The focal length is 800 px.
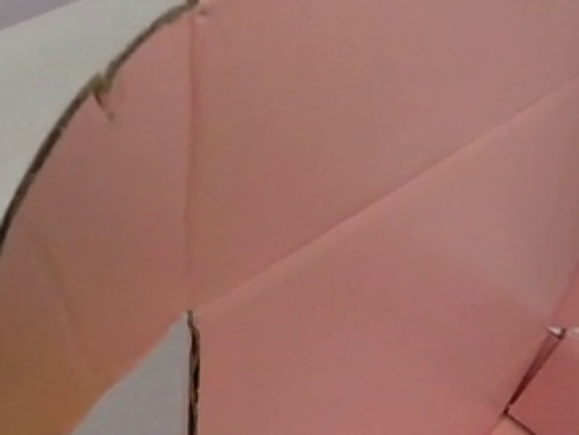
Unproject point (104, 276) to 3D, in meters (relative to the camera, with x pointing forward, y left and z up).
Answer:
(0.080, 0.019, -0.006)

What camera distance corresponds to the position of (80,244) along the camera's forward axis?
0.244 feet

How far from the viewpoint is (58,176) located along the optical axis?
0.068 m

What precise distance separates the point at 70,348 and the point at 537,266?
14.2 cm

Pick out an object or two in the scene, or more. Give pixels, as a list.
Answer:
- tall panel [425, 131]

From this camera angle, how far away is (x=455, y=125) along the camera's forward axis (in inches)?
4.72

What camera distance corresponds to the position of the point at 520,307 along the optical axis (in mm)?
208

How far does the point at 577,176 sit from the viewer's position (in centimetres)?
18.1

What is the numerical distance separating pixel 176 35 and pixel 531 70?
78 millimetres

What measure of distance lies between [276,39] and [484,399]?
184 millimetres

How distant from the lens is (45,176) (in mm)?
68

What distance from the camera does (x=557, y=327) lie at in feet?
0.810

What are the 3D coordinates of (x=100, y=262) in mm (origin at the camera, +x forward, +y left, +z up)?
(78, 19, -4)

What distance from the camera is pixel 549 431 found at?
262mm

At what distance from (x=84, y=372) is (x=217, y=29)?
4.1 centimetres
